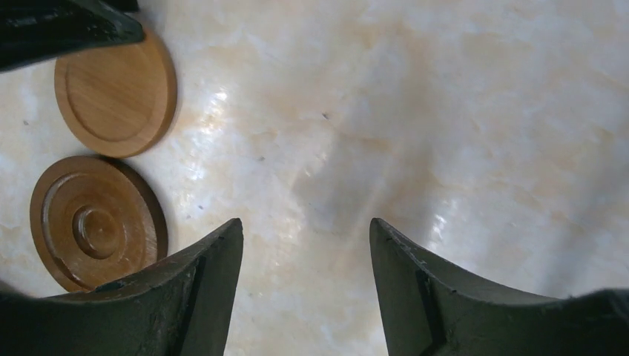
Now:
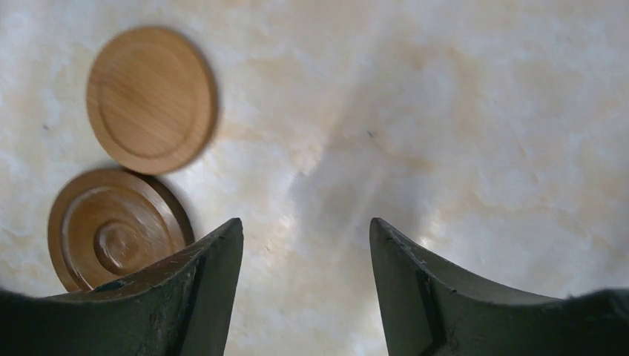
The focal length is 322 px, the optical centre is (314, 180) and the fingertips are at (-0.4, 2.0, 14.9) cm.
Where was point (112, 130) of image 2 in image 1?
[81, 117]
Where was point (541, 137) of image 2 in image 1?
[494, 112]
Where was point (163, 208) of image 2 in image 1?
[133, 191]
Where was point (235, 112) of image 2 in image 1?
[195, 100]
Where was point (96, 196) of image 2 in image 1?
[70, 183]
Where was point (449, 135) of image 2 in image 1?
[401, 113]
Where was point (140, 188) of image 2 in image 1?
[111, 173]
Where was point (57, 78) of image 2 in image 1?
[33, 76]
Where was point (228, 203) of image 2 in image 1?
[194, 189]
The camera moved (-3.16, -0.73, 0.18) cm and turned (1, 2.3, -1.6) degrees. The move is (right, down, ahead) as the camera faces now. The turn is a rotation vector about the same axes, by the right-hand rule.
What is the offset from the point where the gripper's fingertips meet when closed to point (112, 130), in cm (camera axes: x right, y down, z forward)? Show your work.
Match in image 1: (81, 117)
Lens distortion: small
With the camera's turn undone = (81, 117) rotated by (-1, -2.3, 1.6) degrees = (63, 114)
Shift in x = 63 - 112 = -49 px
Pixels from centre = 63 - 314 = -251 px
Depth = (focal length * move right - pixels from centre * move ahead) / shift = (322 * (-3.16) - (-251) * 0.18) / (-49) = (-1017.52 - (-45.18)) / (-49) = -972.34 / (-49) = 19.8 cm
Right of the camera ≈ -12.6 cm
Down from the camera ≈ -3.1 cm
From the fingertips = (right, down, depth) - fingertips = (-12.6, -3.1, 19.8) - (-0.4, 2.0, 14.9) = (-12.2, -5.1, 4.9) cm
Would the fingertips close on that exact spot? no
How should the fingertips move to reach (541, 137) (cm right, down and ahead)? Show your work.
Match in image 1: (494, 112)
Lens distortion: small
With the camera's turn undone = (494, 112) rotated by (-1, -2.3, 1.6) degrees = (479, 124)
Shift in x = 479 - 541 = -62 px
Pixels from centre = 479 - 314 = 165 px
Depth = (focal length * move right - pixels from centre * move ahead) / shift = (322 * (-3.16) - 165 * 0.18) / (-62) = (-1017.52 - 29.7) / (-62) = -1047.22 / (-62) = 16.9 cm
Right of the camera ≈ 12.1 cm
Down from the camera ≈ -2.3 cm
From the fingertips = (right, down, depth) - fingertips = (12.1, -2.3, 16.9) - (-0.4, 2.0, 14.9) = (12.5, -4.3, 2.0) cm
Would the fingertips close on that exact spot? no
